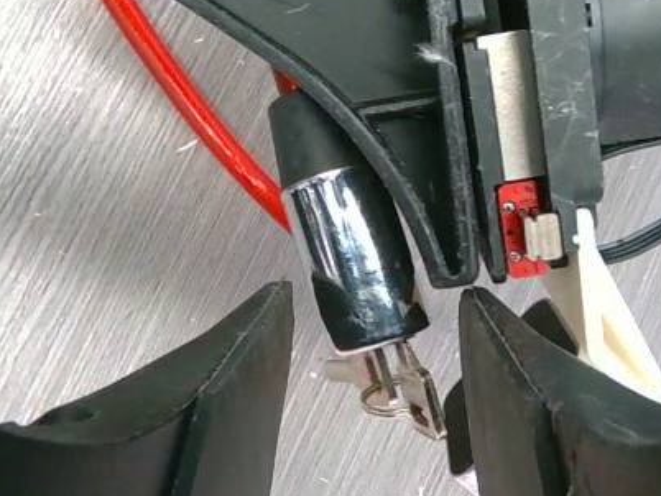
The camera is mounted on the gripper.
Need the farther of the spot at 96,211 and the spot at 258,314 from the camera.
The spot at 96,211

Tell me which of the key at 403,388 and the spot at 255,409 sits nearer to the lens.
The spot at 255,409

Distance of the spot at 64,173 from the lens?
Around 289 mm

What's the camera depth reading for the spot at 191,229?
Around 314 mm

